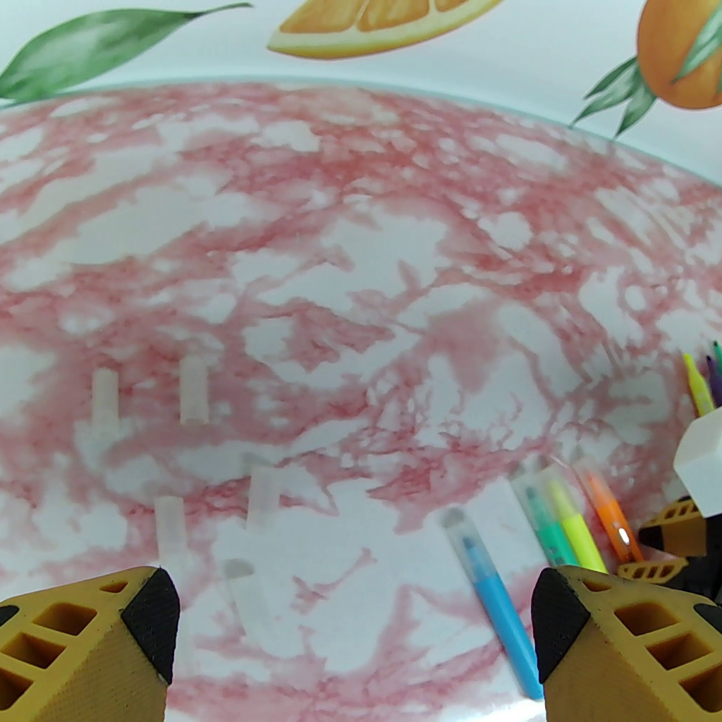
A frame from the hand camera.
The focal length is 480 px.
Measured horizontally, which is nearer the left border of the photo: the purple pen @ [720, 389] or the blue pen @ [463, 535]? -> The blue pen.
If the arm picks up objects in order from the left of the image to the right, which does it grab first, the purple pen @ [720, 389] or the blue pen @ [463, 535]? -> The blue pen.
